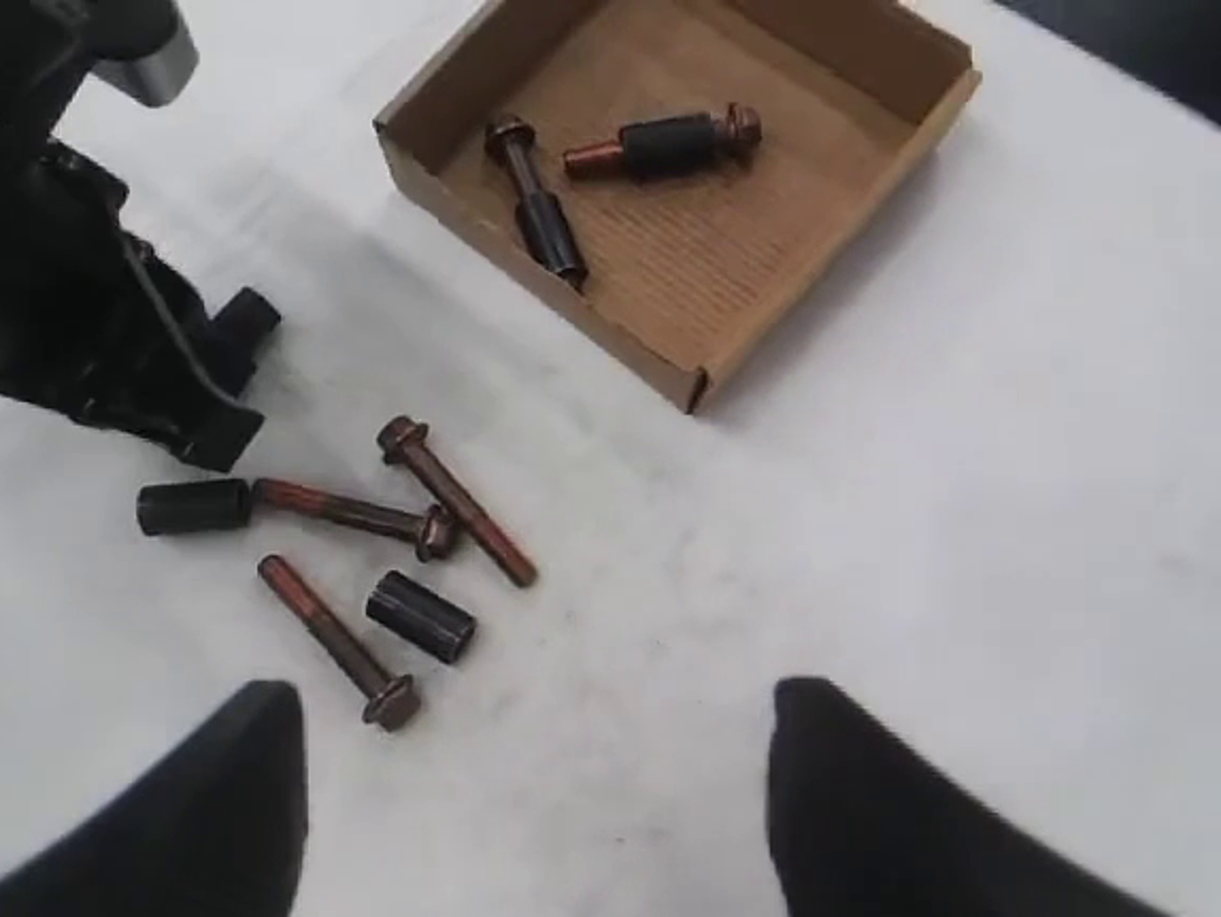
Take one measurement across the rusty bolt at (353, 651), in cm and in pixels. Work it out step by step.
Real size ≈ 6.8 cm
Edge pixels: (289, 562), (405, 722)
Size in the image = √((405 - 289)² + (722 - 562)²) = 198 px
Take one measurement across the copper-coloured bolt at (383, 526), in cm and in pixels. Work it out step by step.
Real size ≈ 6.5 cm
Edge pixels: (282, 510), (458, 539)
Size in the image = √((458 - 282)² + (539 - 510)²) = 178 px
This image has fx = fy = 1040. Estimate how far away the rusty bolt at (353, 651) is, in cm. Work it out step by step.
Depth = focal length · real size / size in the image = 1040 · 6.8 / 198 = 35.7 cm
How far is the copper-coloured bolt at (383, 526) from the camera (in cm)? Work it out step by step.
Depth = focal length · real size / size in the image = 1040 · 6.5 / 178 = 38.0 cm
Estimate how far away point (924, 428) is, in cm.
37.1
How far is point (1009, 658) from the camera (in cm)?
34.5
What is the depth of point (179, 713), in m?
0.35
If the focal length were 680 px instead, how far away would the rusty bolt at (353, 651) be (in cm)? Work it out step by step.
Depth = focal length · real size / size in the image = 680 · 6.8 / 198 = 23.4 cm
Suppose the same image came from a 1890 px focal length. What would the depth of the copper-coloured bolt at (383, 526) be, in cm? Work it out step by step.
Depth = focal length · real size / size in the image = 1890 · 6.5 / 178 = 69.0 cm
